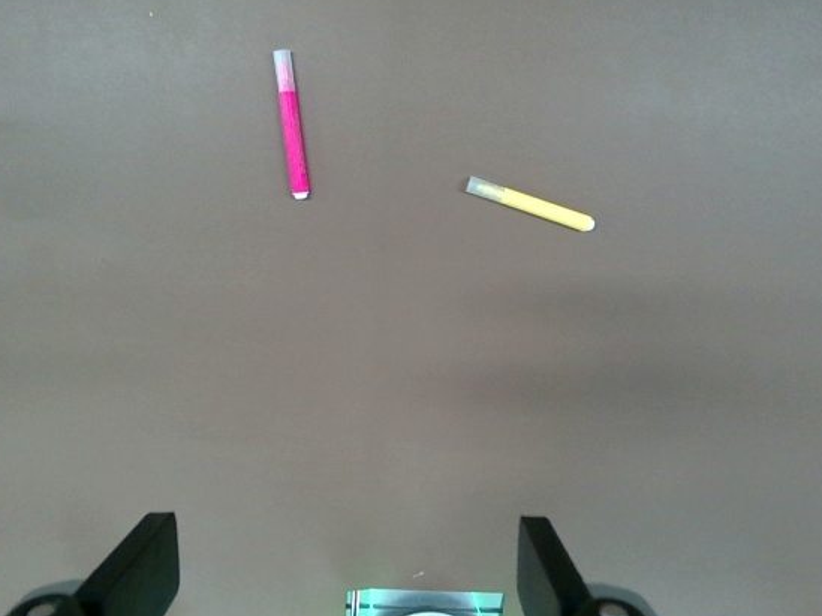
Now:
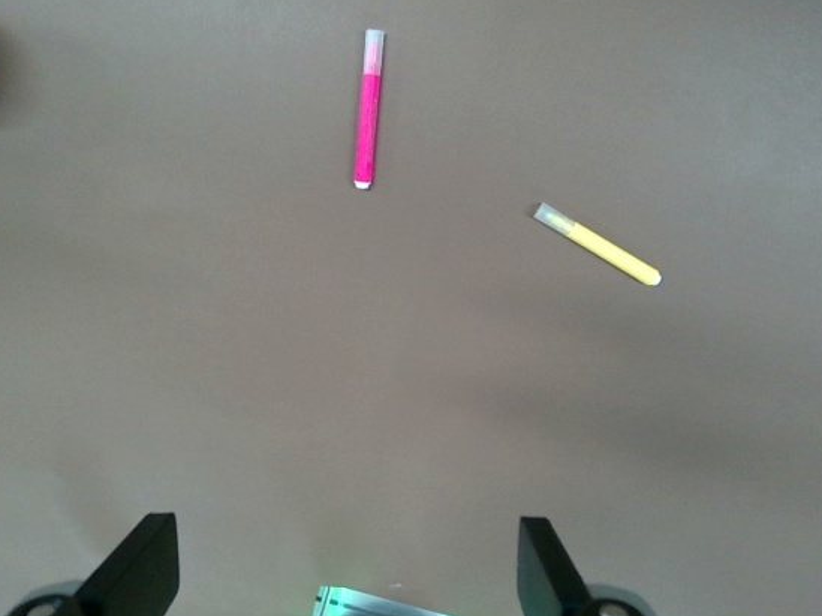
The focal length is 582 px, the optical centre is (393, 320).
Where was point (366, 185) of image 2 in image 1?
[304, 194]
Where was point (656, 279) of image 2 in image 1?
[590, 224]
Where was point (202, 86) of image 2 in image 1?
[132, 135]
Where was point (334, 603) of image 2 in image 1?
[365, 606]
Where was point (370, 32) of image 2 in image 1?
[277, 52]
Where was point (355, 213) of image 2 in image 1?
[301, 224]
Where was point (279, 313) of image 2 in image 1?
[249, 334]
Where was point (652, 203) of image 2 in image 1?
[570, 155]
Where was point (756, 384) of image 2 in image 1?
[706, 302]
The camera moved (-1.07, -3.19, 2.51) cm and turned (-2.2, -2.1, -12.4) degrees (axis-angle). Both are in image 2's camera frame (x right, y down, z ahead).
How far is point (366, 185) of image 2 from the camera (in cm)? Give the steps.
In image 1: (304, 194)
Lens distortion: small
With the camera's turn undone = (304, 194) rotated by (2.2, 2.1, 12.4) degrees = (356, 157)
Shift in y = 157 - 185 = -28 px
Pixels from centre = 157 - 320 = -163 px
Depth = (focal length * move down - pixels from centre * move ahead) / shift = (582 * (-3.19) - (-163) * 2.51) / (-28) = (-1856.58 - (-409.13)) / (-28) = -1447.45 / (-28) = 51.7 cm
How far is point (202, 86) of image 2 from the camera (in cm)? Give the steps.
In image 1: (132, 135)
Lens distortion: small
With the camera's turn undone = (132, 135) rotated by (2.2, 2.1, 12.4) degrees = (201, 63)
Shift in y = 63 - 86 = -23 px
Pixels from centre = 63 - 320 = -257 px
Depth = (focal length * move down - pixels from centre * move ahead) / shift = (582 * (-3.19) - (-257) * 2.51) / (-23) = (-1856.58 - (-645.07)) / (-23) = -1211.51 / (-23) = 52.7 cm
